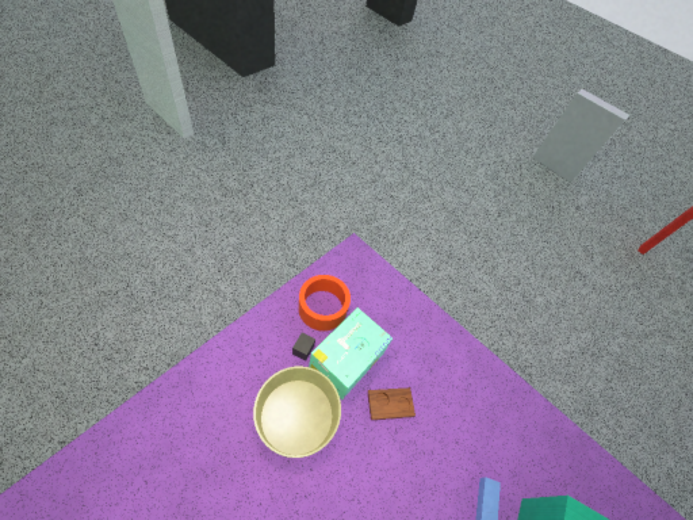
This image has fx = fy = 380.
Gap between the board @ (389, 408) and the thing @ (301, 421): 6.1 centimetres
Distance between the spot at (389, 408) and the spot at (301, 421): 14.9 centimetres
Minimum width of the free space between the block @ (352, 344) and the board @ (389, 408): 2.3 centimetres
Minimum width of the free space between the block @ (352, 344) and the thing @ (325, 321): 1.5 centimetres
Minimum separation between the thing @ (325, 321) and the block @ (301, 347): 2.8 centimetres
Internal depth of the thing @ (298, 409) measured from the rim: 4.9 centimetres
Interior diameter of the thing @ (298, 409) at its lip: 12.8 centimetres
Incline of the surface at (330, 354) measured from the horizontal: 0 degrees
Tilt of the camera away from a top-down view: 35 degrees
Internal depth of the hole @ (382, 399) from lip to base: 0.7 centimetres
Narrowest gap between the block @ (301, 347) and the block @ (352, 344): 1.2 centimetres
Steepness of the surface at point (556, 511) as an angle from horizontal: 90 degrees
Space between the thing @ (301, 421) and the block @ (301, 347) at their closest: 2.9 centimetres
